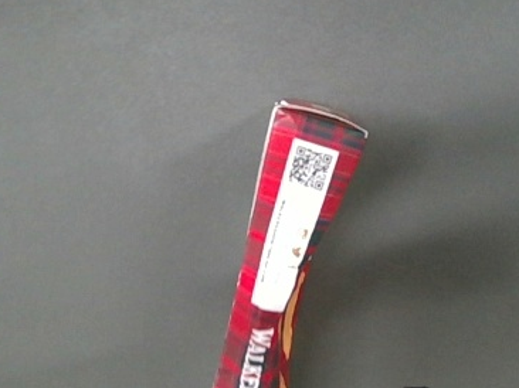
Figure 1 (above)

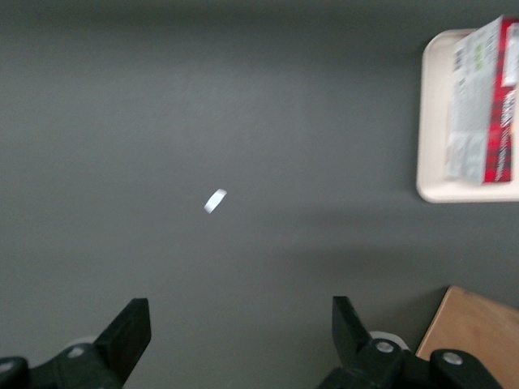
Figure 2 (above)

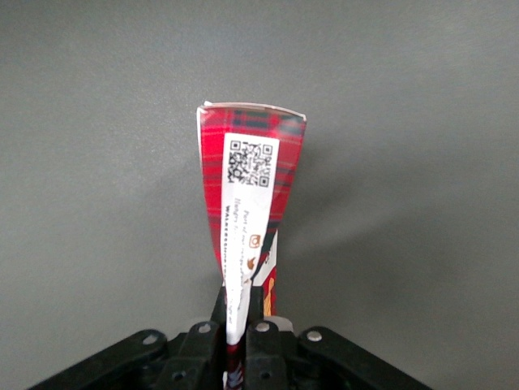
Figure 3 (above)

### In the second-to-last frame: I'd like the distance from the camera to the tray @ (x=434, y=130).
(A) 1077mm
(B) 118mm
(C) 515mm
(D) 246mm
C

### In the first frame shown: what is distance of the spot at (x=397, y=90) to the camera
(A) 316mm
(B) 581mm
A

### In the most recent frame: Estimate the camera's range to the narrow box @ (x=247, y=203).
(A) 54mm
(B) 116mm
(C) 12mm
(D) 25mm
B

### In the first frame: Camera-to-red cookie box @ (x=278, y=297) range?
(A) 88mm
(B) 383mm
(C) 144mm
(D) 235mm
D

